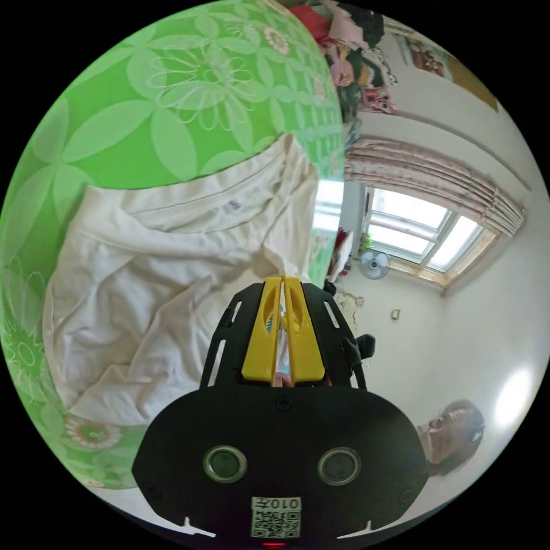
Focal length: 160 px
What is the true 3D distance from pixel (374, 208) to pixel (361, 286), in centimetres? No need to be exact. Leave out the unit.
Answer:
146
What is the true 3D distance from pixel (331, 203) to pixel (221, 228), in centimetres? No need to be exact. Leave out the unit.
Answer:
42
What is the true 3D distance from pixel (189, 164) to pixel (313, 155), in centimetres? No need to be exact. Leave out the unit.
Answer:
27
Estimate the camera's range to pixel (219, 165). Give it in centimetres. No need to be exact. Leave out the unit.
Answer:
11
What distance separates pixel (313, 155) from the camera, in centimetres? No need to be exact. Leave out the unit.
Answer:
25
At what distance from the camera does pixel (189, 164) appear, in centimetres? No need to be exact. Leave out the unit.
Answer:
9
